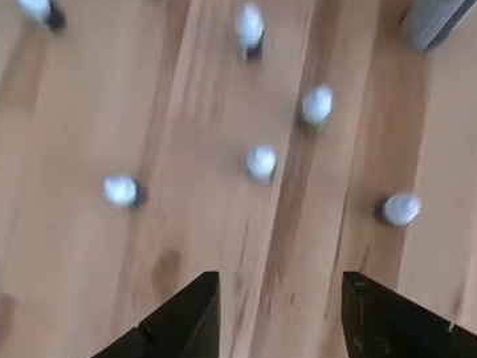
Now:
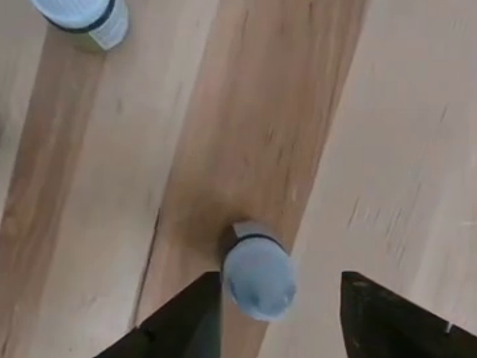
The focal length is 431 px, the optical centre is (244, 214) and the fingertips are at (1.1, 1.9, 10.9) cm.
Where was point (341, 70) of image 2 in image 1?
[421, 125]
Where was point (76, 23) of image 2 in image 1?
[316, 123]
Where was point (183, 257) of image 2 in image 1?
[357, 221]
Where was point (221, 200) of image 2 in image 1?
[373, 189]
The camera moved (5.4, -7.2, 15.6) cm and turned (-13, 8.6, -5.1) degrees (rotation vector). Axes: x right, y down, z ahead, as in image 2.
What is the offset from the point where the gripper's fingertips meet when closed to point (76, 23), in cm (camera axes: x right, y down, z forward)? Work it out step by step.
Match in image 1: (316, 123)
Lens distortion: small
Without the rotation = (316, 123) rotated by (13, -8.6, 5.1) degrees = (266, 21)
Shift in x = 266 − 76 = 190 px
Pixels from centre = 266 − 244 = 22 px
Depth = (focal length × move right − pixels from centre × move ahead) ÷ shift = (431 × 5.4 − 22 × 15.6) ÷ 190 = (2327.4 − 343.2) ÷ 190 = 1984.2 ÷ 190 = 10.4 cm
Right of the camera = (x − centre x) × depth ÷ focal length = (76 − 244) × 10.4 ÷ 431 = -4.1 cm
Down from the camera = (y − centre y) × depth ÷ focal length = (23 − 214) × 10.4 ÷ 431 = -4.6 cm
Offset = (right, down, depth) − fingertips = (-4.1, -4.6, 10.4) − (1.1, 1.9, 10.9) = (-5.2, -6.5, -0.5) cm
Would closing now pinch that exact spot? no
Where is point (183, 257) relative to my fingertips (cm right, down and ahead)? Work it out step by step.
Match in image 1: (357, 221)
Lens distortion: small
Without the rotation = (357, 221) rotated by (13, -8.6, 5.1) degrees = (295, 130)
Shift in y = 130 − 257 = -127 px
Pixels from centre = 130 − 214 = -84 px
Depth = (focal length × move down − pixels from centre × move ahead) ÷ shift = (431 × (-7.2) − (-84) × 15.6) ÷ (-127) = (-3103.2 − (-1310.4)) ÷ (-127) = -1792.8 ÷ (-127) = 14.1 cm
Right of the camera = (x − centre x) × depth ÷ focal length = (183 − 244) × 14.1 ÷ 431 = -2.0 cm
Down from the camera = (y − centre y) × depth ÷ focal length = (257 − 214) × 14.1 ÷ 431 = 1.4 cm
Offset = (right, down, depth) − fingertips = (-2.0, 1.4, 14.1) − (1.1, 1.9, 10.9) = (-3.1, -0.5, 3.2) cm
Would closing now pinch that exact spot? no
